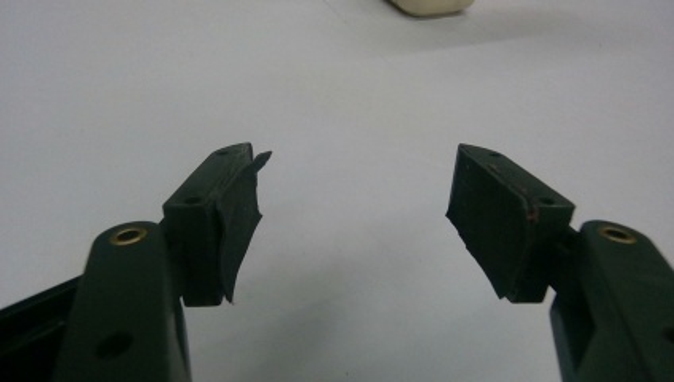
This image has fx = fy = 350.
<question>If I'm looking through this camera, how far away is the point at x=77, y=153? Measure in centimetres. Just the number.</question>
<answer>16.5</answer>
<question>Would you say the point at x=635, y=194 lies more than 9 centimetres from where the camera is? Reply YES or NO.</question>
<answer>YES</answer>
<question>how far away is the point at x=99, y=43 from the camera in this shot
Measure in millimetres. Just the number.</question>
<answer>226</answer>
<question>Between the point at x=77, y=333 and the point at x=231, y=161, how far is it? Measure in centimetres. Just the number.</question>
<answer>5.3</answer>
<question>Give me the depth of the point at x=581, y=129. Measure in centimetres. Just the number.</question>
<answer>22.7</answer>
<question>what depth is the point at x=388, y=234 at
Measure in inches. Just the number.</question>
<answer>6.2</answer>
